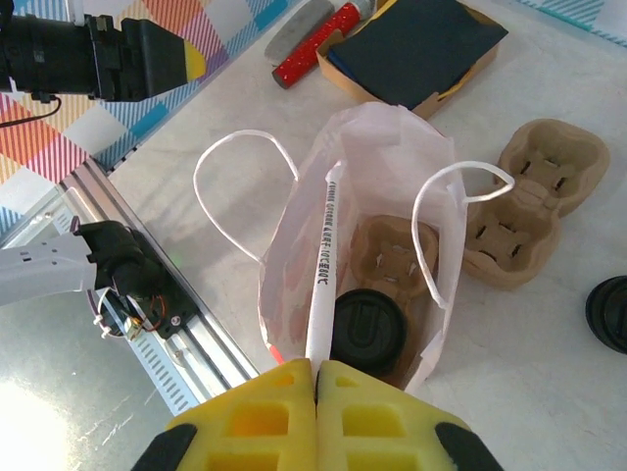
From the camera's point of view, is pixel (546, 32) or the pale marbled table at (549, 393) farther away? Format: JSON
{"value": "pixel (546, 32)"}

From the camera's point of view, is the brown moulded-pulp cup tray at (392, 257) or the takeout coffee at (367, 329) farther away? Format: JSON
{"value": "brown moulded-pulp cup tray"}

From the camera's point of view, is pixel (314, 378) or pixel (485, 95) farther away? Format: JSON
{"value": "pixel (485, 95)"}

From the camera's point of view, is pixel (578, 100) or pixel (328, 267) farther away? Format: JSON
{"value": "pixel (578, 100)"}

From the camera's point of view, is pixel (84, 432) or pixel (289, 402) farther away? Format: JSON
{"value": "pixel (84, 432)"}

